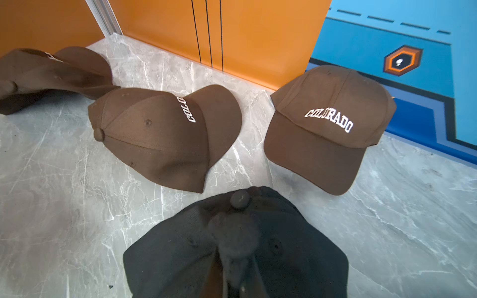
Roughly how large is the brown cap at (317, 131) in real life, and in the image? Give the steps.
True size ≈ 18.2 cm
Edges: (295, 172), (351, 70)
Size in pixels = √((351 − 295)² + (172 − 70)²) = 116 px
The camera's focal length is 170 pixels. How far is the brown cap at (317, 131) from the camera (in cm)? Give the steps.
Distance = focal length × true size / size in pixels = 170 × 18.2 / 116 = 26.7 cm
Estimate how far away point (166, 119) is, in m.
0.223
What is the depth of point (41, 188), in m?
0.253
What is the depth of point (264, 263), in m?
0.095
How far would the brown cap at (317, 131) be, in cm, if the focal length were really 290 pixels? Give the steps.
Distance = focal length × true size / size in pixels = 290 × 18.2 / 116 = 45.5 cm
